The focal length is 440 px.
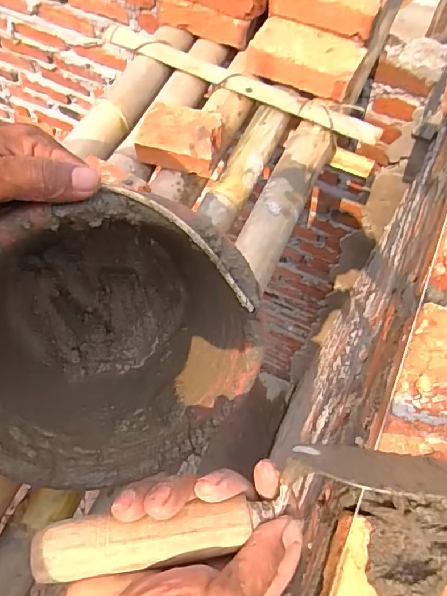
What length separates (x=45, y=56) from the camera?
1.180m

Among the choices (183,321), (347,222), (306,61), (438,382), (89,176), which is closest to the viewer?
(89,176)

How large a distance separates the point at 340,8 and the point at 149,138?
341 mm

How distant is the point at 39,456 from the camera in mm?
370

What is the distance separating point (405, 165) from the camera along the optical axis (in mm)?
953

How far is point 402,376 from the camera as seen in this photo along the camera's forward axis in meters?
0.359

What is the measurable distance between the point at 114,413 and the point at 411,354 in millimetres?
280

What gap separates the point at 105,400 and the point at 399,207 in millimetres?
815

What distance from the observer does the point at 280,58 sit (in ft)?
2.116

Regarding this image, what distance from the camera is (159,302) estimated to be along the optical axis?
1.586 feet

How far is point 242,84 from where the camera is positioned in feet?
2.180

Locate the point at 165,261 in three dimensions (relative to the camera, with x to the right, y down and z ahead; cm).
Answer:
(-6.0, -3.8, 46.5)

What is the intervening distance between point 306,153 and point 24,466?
517 millimetres

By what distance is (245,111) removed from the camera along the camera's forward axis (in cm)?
67.3

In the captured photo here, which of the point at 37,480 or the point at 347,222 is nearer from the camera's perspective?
the point at 37,480

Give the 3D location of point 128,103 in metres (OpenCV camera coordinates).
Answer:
(-0.144, -0.294, 0.670)

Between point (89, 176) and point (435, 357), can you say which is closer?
point (89, 176)

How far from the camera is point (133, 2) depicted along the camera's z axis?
0.924 meters

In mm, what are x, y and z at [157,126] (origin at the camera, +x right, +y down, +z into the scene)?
(-86, -225, 582)

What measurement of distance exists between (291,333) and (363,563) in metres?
1.634

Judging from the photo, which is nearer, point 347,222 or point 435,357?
point 435,357

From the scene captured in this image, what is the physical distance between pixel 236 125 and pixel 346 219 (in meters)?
0.606

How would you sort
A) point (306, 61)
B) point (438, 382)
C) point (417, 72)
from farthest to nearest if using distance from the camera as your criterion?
point (417, 72) > point (306, 61) > point (438, 382)
